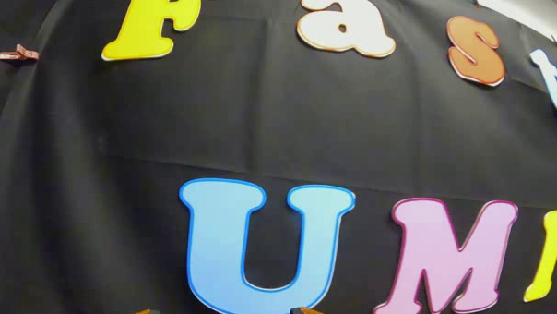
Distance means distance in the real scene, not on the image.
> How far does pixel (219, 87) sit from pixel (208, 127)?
roughly 0.102 meters
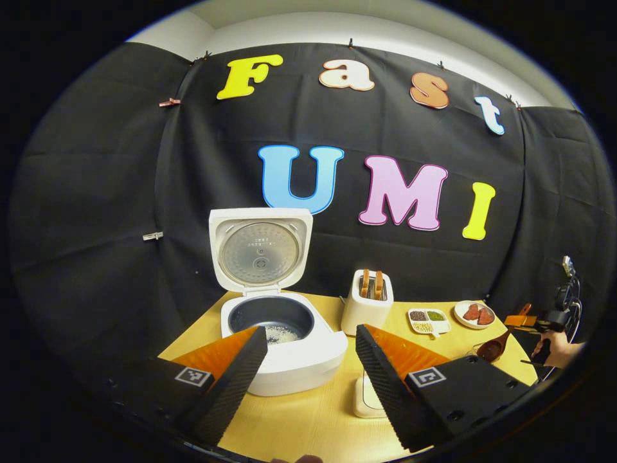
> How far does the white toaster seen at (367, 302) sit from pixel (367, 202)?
roughly 0.420 meters
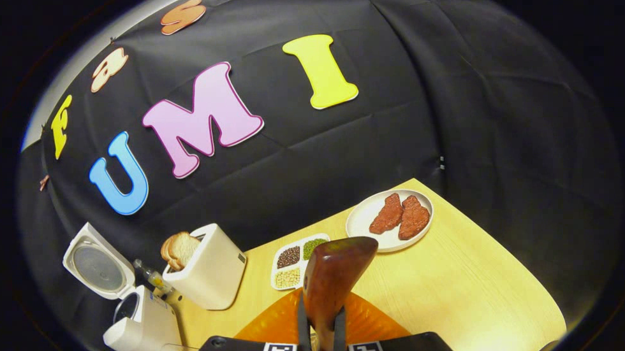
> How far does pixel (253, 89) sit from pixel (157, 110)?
roughly 0.343 meters
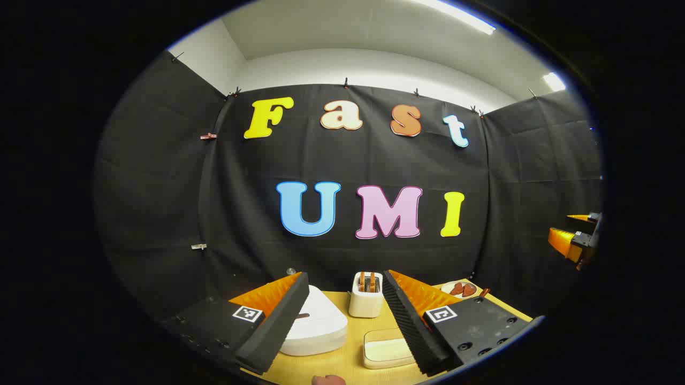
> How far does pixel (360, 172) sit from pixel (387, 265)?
roughly 0.566 meters
